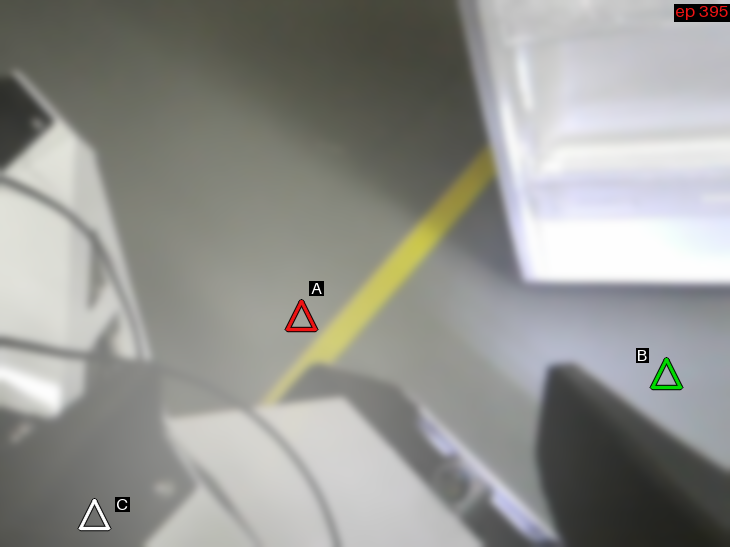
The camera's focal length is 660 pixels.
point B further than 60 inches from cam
No.
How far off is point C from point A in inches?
Approximately 45.3 inches.
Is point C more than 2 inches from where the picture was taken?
Yes.
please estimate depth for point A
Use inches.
Approximately 48.7 inches.
